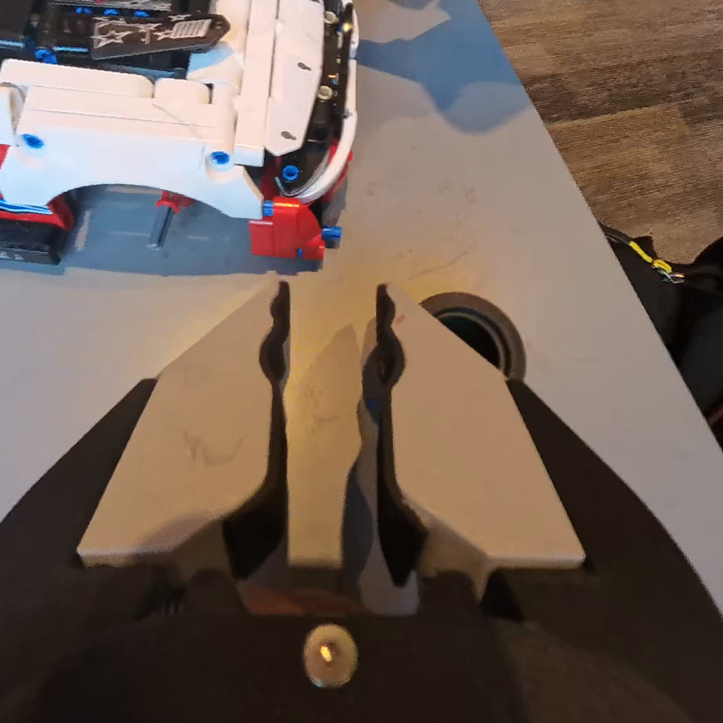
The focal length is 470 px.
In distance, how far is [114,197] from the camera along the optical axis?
16.2 cm

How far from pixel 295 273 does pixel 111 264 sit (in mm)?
65

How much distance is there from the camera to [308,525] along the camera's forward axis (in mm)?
150

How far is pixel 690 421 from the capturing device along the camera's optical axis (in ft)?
0.616

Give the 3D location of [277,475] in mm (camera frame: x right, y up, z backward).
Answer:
(-14, -18, -76)

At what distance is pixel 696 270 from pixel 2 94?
1.248 ft

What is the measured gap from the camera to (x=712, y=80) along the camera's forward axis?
130.9 cm

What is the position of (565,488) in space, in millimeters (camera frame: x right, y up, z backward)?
(31, -19, -76)

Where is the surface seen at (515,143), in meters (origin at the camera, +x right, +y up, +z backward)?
(0.068, 0.099, -0.207)

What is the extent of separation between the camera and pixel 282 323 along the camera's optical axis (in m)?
0.120

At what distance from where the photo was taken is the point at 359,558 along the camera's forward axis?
5.92 inches

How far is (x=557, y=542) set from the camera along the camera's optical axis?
6.9 centimetres

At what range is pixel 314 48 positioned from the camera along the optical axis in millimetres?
141

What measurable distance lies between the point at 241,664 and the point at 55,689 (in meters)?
0.019

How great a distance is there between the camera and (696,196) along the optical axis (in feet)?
3.877
